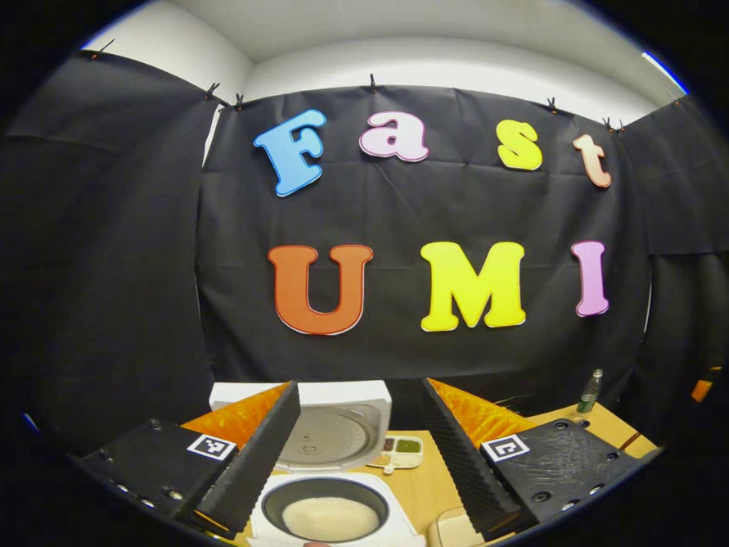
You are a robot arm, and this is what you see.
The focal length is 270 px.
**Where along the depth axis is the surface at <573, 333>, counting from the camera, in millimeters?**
Estimated at 670mm.

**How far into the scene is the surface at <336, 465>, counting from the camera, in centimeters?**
Roughly 31cm from the viewpoint.

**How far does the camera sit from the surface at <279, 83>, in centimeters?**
Close to 77cm.

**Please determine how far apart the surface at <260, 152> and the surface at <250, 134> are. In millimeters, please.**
About 114mm, straight-line.

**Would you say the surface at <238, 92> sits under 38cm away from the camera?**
No

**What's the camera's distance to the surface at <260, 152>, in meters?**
0.78m, roughly.

